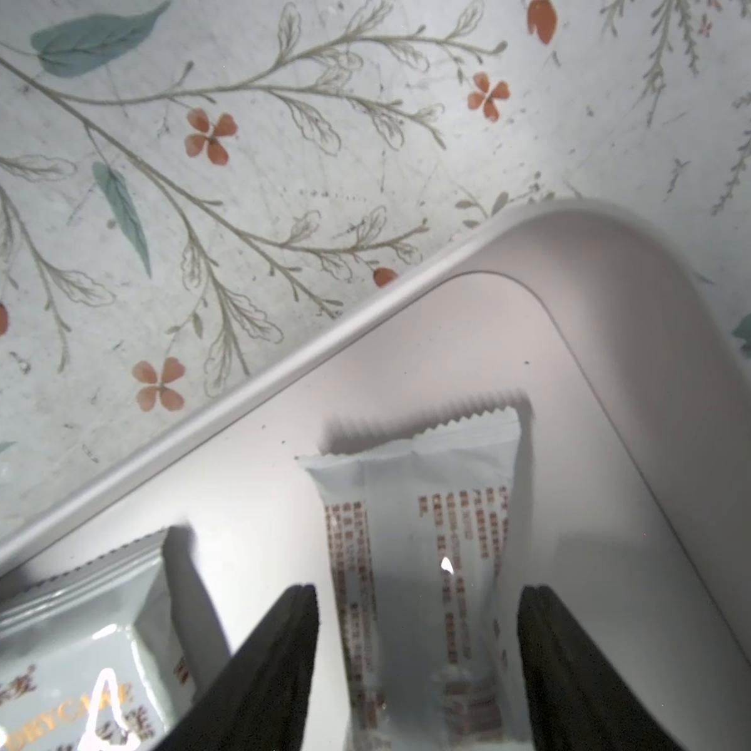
**wrist cam: the white cookie packet near (425, 519) above or below the jaws' center line, how far
Reply in plain English.**
I'd say 1.2 centimeters up.

**Give the along-axis distance from the fingertip plane to the white cookie packet near (425, 519). Reply in plain English.**
About 1.3 centimeters.

